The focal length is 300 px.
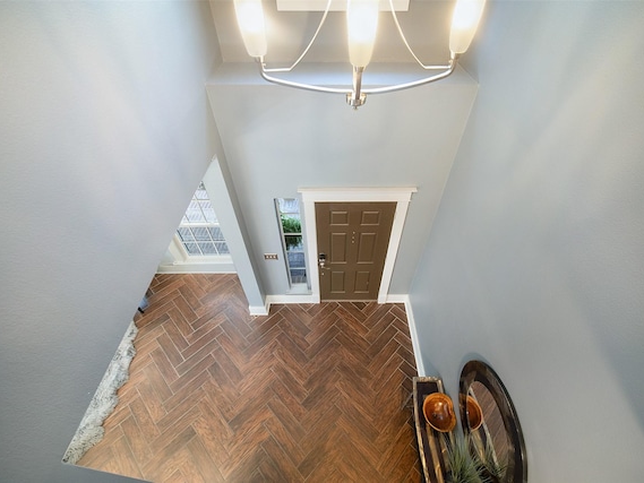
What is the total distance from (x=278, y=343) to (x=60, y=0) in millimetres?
3731

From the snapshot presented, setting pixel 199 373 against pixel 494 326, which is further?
pixel 199 373

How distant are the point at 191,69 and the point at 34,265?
1.67 m

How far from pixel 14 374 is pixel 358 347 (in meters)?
3.45

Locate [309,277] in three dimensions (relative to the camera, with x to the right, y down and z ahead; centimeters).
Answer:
(-17, 51, 431)

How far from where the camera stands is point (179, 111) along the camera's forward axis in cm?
207

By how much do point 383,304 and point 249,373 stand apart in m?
2.08

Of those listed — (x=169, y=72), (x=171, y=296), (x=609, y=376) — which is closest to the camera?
(x=609, y=376)

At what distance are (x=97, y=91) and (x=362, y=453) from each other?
369 centimetres

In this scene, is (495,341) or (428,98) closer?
(495,341)

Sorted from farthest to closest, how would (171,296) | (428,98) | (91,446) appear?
(171,296)
(91,446)
(428,98)

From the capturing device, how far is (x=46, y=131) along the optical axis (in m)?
1.20

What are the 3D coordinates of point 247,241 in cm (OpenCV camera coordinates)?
(-87, 0, 362)

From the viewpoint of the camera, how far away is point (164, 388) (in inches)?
147

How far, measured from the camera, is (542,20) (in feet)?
5.29

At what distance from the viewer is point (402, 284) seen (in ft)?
14.2

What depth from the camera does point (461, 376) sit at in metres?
2.49

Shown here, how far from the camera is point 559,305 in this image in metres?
1.41

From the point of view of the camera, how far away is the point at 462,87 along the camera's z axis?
238 centimetres

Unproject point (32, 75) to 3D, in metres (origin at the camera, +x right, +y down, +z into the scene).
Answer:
(-1.05, -0.60, 1.14)

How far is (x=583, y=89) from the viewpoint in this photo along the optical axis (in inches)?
52.6

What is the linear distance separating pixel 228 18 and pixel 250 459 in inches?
162

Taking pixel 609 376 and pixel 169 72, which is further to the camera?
pixel 169 72
